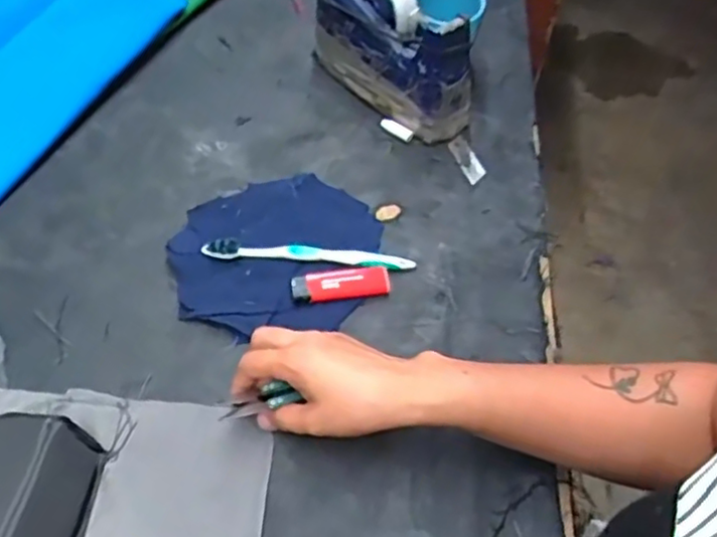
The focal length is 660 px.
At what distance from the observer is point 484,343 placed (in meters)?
0.530

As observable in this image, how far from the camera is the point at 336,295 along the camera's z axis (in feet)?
1.772

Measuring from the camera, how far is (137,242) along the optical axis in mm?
576

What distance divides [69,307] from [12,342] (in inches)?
2.01

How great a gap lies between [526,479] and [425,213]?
24.4cm

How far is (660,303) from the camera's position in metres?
1.559

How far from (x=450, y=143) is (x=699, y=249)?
4.091ft

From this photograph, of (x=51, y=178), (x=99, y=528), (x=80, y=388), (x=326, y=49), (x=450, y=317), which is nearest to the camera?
(x=99, y=528)

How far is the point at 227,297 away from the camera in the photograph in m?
0.538

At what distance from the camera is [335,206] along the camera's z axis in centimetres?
60.6

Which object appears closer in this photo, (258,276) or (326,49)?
(258,276)

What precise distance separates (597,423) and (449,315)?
15.3 centimetres

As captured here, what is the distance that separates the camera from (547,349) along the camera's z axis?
20.89 inches

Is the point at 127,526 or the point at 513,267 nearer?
the point at 127,526

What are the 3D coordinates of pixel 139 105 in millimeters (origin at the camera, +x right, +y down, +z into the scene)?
(-236, -176, 683)

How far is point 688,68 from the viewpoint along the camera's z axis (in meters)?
1.993

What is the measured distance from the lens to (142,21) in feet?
2.335

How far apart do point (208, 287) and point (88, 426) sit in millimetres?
143

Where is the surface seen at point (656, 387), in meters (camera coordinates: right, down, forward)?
(0.178, 0.071, 0.415)

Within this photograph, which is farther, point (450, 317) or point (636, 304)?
point (636, 304)

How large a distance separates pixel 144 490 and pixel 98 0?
54.1 centimetres

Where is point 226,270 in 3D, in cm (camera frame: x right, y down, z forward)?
(-11.3, 0.1, 55.3)

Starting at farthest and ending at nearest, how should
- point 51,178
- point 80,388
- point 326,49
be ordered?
point 326,49 → point 51,178 → point 80,388
